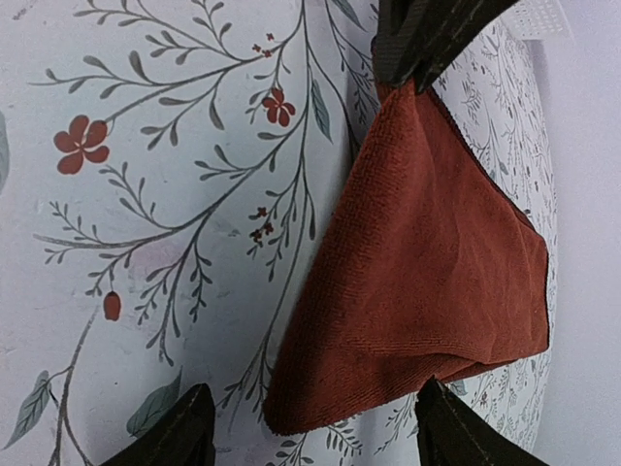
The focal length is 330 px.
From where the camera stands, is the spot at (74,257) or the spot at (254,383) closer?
The spot at (74,257)
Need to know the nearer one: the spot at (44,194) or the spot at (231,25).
The spot at (44,194)
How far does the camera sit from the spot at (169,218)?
About 3.7 in
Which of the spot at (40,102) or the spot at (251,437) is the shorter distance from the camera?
The spot at (40,102)
